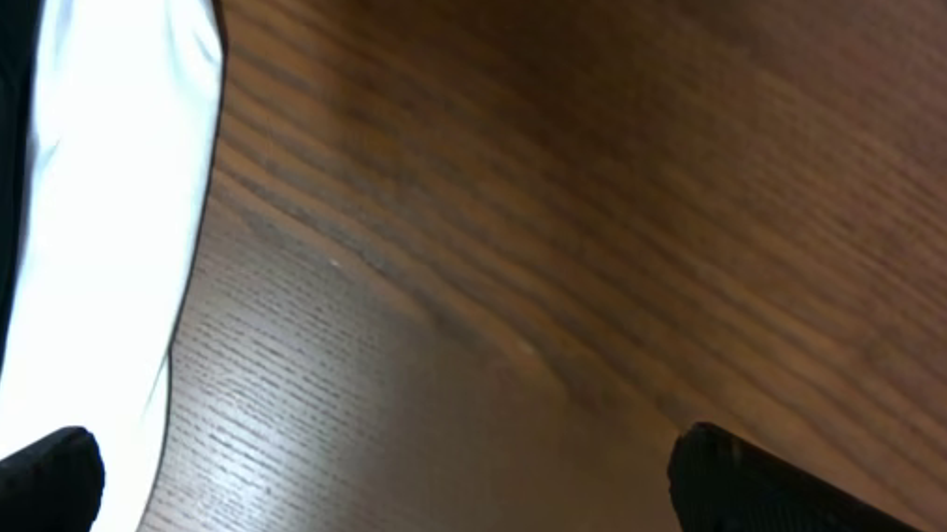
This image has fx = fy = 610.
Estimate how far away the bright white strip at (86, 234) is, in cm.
20.8
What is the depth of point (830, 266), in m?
0.23
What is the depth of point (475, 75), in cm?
21.7
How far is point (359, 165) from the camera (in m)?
0.22
